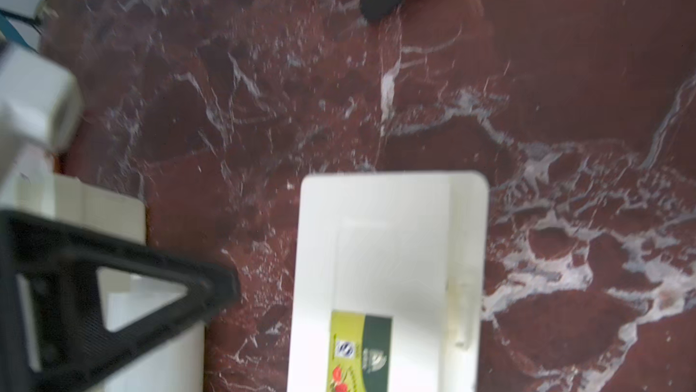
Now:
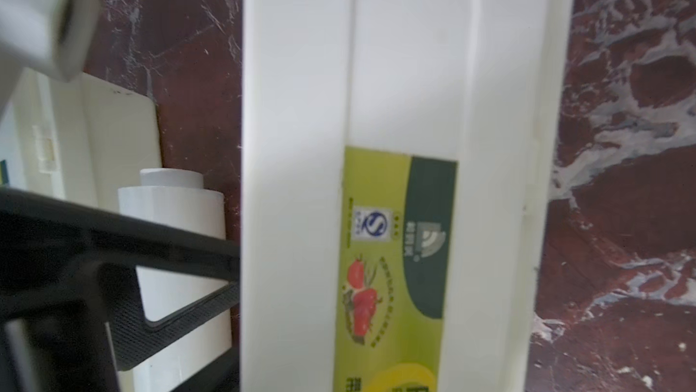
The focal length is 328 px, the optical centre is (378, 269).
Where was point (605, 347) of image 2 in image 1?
out of view
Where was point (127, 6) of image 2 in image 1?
[128, 120]
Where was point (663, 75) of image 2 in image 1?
[549, 238]
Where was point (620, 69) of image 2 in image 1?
[522, 231]
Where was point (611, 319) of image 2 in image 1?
out of view
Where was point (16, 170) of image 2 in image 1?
hidden
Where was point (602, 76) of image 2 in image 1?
[510, 234]
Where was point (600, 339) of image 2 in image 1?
out of view
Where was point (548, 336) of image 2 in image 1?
out of view
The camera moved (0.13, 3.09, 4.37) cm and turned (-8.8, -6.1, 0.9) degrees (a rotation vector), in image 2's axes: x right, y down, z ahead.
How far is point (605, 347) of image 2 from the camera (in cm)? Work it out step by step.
Match in image 1: out of view, so can't triangulate
Estimated depth ≈ 16.6 cm
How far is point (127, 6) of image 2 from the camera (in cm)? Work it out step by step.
Match in image 1: (128, 120)
Lens distortion: small, but non-square pixels can throw off triangulation
Estimated depth ≈ 30.2 cm
